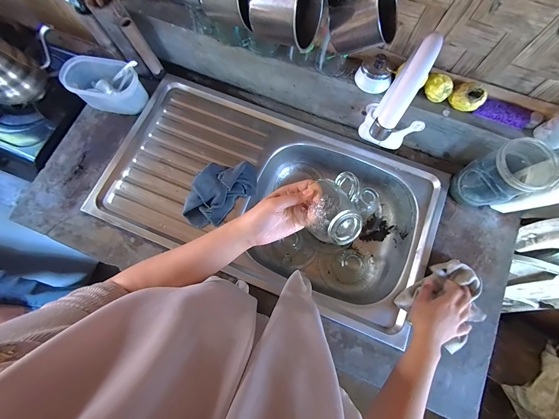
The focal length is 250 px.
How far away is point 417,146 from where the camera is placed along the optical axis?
1.995 ft

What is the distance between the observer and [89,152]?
0.627 m

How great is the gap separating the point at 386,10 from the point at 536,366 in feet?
5.026

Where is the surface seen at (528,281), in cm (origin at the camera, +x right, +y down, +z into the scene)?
(67.3, 19.4, 68.4)

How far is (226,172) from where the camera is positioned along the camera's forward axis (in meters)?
0.571

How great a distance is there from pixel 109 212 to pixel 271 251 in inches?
15.24

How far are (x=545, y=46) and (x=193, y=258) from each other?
65.6 centimetres

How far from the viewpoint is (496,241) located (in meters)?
0.561

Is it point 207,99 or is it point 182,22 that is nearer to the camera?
point 182,22

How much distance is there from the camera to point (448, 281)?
0.506m

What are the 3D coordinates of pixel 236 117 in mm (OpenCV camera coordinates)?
(-113, -240, 661)

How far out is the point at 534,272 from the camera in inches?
26.48

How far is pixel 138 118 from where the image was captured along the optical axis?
0.632m

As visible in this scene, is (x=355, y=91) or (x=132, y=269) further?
(x=355, y=91)

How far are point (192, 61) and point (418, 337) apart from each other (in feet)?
2.531

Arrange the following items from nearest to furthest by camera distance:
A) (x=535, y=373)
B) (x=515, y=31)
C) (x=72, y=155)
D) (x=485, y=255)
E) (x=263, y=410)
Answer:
1. (x=263, y=410)
2. (x=515, y=31)
3. (x=485, y=255)
4. (x=72, y=155)
5. (x=535, y=373)

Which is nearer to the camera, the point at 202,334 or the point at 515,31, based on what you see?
the point at 202,334

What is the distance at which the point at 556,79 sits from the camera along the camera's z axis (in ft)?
1.462

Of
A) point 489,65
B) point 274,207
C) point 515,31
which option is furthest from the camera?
point 489,65

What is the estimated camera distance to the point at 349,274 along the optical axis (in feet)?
2.067

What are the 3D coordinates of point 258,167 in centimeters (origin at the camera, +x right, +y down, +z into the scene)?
(-5.2, -10.3, 61.7)

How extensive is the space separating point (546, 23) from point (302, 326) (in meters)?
0.591

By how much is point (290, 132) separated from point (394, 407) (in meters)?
0.568
